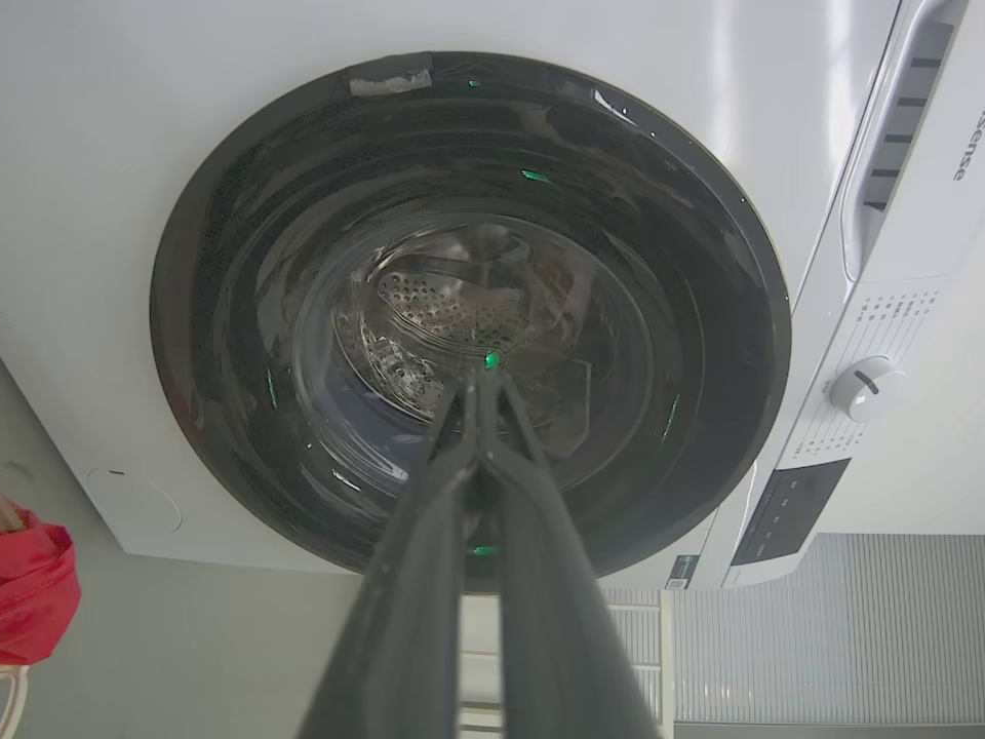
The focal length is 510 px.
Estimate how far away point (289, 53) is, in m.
0.308
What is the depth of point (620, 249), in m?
0.356
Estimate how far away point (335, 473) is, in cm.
49.4
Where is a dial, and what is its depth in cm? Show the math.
Pixel: (868, 388)
Edges: (848, 415), (891, 362)
Span in pixels = √((891 - 848)² + (415 - 362)²) = 68 px
Physical span ≈ 5.7 cm
Depth = focal length × physical span / span in pixels = 510 × 5.7 / 68 = 42.8 cm
